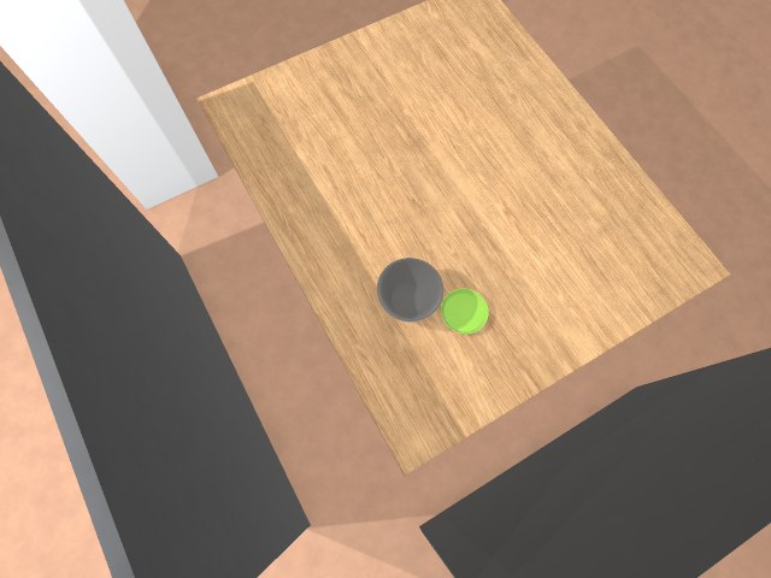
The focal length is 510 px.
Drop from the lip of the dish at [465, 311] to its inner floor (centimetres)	1.3 cm
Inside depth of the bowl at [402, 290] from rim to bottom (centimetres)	7.3 cm
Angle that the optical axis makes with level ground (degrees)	71 degrees
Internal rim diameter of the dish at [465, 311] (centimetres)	10.3 cm
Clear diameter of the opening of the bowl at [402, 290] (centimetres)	13.5 cm
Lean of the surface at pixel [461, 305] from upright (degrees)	90 degrees
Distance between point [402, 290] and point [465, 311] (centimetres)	14.8 cm
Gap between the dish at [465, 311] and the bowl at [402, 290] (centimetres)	2.2 cm
